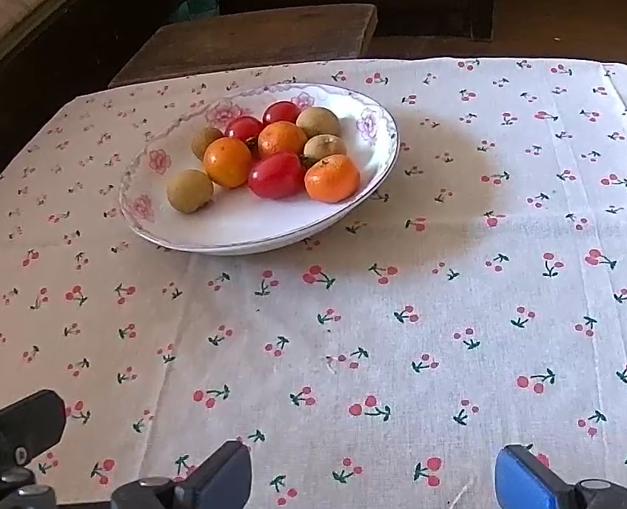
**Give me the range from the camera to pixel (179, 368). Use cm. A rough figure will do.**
29 centimetres

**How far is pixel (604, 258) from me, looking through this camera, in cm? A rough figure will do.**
29 centimetres

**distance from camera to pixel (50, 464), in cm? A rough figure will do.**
26 centimetres

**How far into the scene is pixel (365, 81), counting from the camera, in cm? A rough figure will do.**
47 centimetres

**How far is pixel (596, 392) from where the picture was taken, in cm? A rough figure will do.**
23 centimetres

